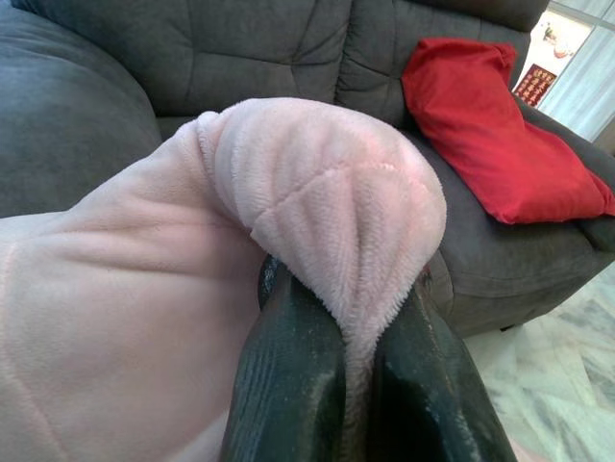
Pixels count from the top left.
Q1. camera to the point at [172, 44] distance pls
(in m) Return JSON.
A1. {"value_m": 0.708}

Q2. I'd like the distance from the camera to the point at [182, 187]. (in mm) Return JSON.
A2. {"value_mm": 108}

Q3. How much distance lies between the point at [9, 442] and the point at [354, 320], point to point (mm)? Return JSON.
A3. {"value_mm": 81}

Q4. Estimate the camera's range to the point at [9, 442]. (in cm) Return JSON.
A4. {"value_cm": 8.2}

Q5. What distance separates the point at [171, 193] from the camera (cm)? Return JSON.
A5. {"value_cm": 10.8}

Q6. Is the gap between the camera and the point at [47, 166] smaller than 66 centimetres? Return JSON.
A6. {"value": true}

